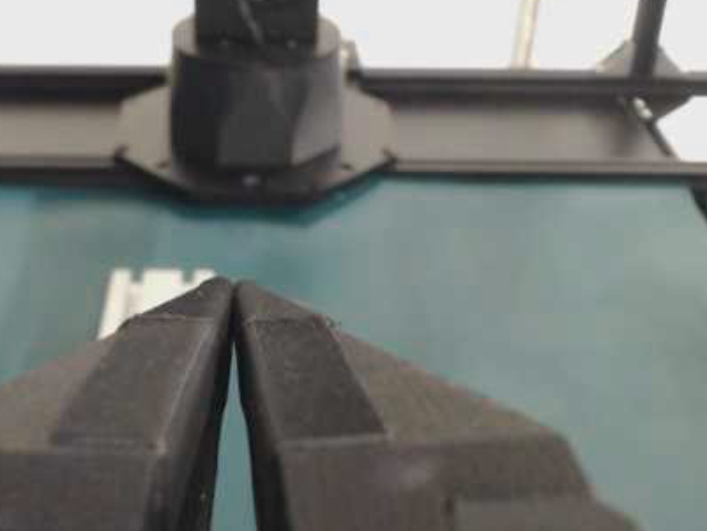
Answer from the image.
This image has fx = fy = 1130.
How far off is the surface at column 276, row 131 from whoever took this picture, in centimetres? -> 80.3 centimetres
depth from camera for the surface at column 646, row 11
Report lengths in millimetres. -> 1006 millimetres
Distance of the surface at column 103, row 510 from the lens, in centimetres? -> 8.8 centimetres
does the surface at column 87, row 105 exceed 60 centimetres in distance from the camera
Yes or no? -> yes
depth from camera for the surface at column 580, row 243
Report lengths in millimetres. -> 791 millimetres
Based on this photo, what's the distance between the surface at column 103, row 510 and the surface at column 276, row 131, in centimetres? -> 72.4 centimetres
